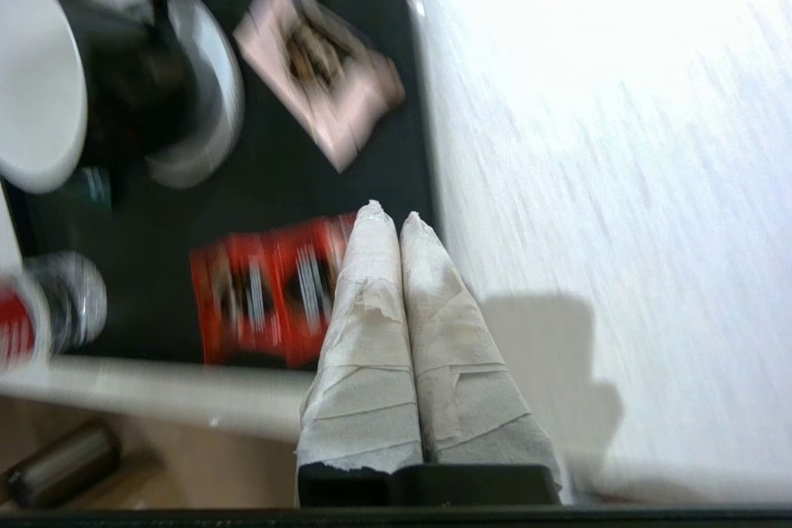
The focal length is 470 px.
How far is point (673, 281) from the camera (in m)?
0.196
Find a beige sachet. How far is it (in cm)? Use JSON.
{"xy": [325, 94], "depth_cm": 24.6}
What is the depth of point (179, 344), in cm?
35.1
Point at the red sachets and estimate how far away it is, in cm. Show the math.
Pixel: (259, 293)
Endpoints: (270, 231), (290, 367)
Apparent size = √((290 - 270)² + (367 - 231)²) = 137 px
True size ≈ 8.7 cm
Depth = focal length × true size / apparent size = 470 × 8.7 / 137 = 29.8 cm
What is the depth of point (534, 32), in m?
0.201
